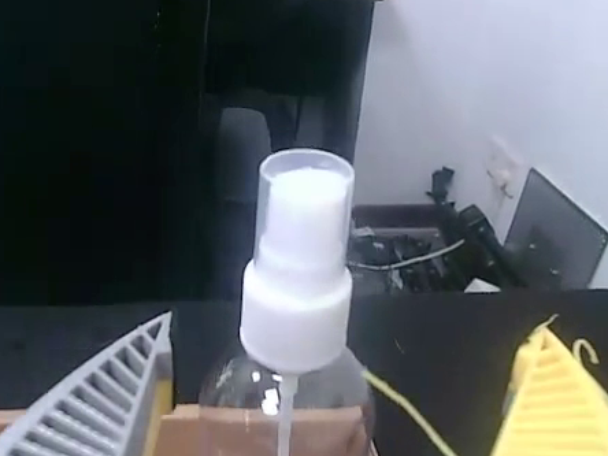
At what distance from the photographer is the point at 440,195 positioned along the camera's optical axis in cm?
162.9

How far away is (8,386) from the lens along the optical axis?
269mm

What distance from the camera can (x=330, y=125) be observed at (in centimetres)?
137.9

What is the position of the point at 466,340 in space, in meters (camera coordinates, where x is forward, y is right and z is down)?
(0.313, 0.079, 0.055)

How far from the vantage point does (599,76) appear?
1.075 m

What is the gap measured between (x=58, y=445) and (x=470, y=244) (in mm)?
1436

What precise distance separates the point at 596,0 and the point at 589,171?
281 mm

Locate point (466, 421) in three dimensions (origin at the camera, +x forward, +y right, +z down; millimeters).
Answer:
(266, 67, 80)

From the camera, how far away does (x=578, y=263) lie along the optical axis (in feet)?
3.714

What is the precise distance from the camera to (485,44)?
1.448 m

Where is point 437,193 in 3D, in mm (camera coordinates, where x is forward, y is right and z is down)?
(1630, 340, -88)

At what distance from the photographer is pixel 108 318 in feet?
1.036

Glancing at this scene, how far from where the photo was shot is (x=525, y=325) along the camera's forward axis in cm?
32.7

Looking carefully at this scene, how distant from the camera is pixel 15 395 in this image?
0.870 feet
